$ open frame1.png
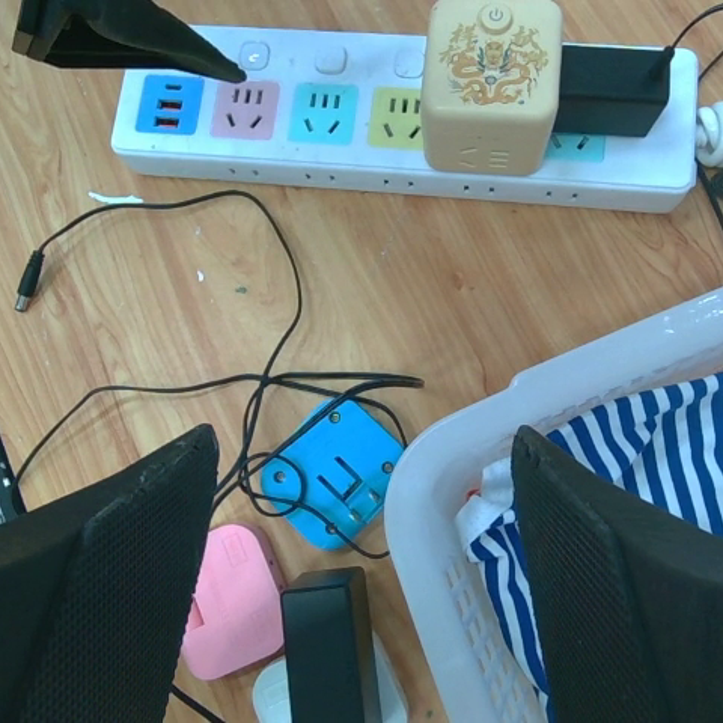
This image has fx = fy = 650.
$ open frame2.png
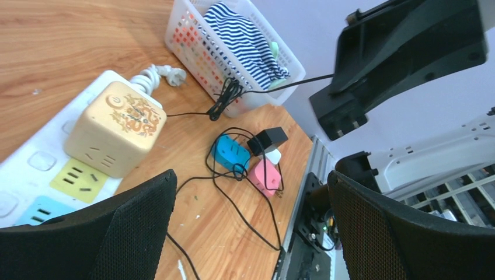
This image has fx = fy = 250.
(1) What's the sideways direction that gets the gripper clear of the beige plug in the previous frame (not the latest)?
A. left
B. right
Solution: A
